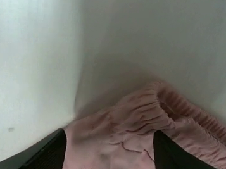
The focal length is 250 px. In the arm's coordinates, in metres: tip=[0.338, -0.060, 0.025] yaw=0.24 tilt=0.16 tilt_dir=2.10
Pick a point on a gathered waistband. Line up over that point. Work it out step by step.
Gathered waistband: at (195, 120)
Spot straight below the gripper: (109, 131)
Gap right in the picture ≈ 0.052 m
Gap up in the picture ≈ 0.005 m
Picture right, in the arm's axes = (cos(yaw), sin(yaw)) = (cos(0.24), sin(0.24)) = (0.971, 0.238)
Picture up, in the arm's axes = (-sin(yaw), cos(yaw)) = (-0.238, 0.971)
Move = gap right × picture right + gap up × picture up = 0.052 × (0.971, 0.238) + 0.005 × (-0.238, 0.971) = (0.049, 0.017) m
Goal = tip + move = (0.338, -0.060) + (0.049, 0.017) = (0.387, -0.043) m
Distance to move = √(0.049² + 0.017²) = 0.052 m
Lined up before moving (within 0.02 m)? 0.052 ≥ 0.02, so no
